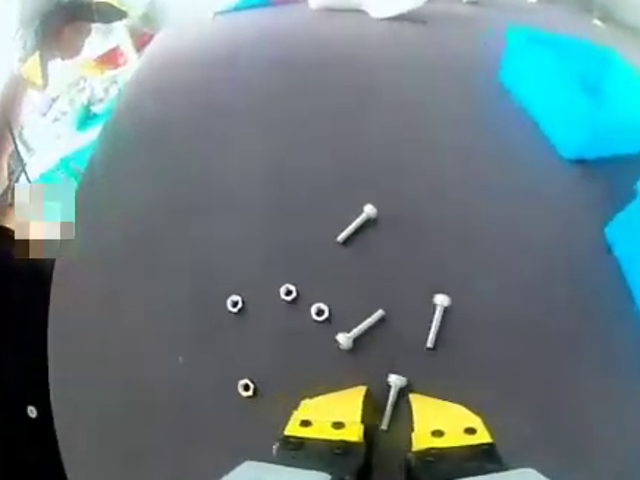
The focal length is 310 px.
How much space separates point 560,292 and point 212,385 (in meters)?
0.183

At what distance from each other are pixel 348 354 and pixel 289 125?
149 mm

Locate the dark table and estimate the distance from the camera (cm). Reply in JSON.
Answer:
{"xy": [203, 148], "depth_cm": 20.3}

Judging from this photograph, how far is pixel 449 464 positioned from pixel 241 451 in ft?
0.323

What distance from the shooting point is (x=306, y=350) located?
0.133m

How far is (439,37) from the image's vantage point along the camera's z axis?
252mm

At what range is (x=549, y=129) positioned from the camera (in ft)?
0.562

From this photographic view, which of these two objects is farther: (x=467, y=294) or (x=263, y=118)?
(x=263, y=118)

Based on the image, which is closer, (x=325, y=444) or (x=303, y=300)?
(x=325, y=444)

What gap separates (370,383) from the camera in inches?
4.83

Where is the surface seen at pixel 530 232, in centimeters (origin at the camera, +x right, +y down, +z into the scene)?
(11.5, -0.5, 14.4)

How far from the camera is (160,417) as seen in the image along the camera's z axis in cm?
12.6

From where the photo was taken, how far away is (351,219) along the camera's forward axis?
16.1cm

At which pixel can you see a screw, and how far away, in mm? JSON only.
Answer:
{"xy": [395, 386], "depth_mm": 117}

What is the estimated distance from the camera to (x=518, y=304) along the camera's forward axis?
5.01 inches

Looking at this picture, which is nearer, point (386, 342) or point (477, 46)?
point (386, 342)

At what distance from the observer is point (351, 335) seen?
0.129 m

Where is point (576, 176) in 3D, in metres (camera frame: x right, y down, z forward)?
(0.173, -0.046, 0.157)

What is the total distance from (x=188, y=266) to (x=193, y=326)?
0.033 meters
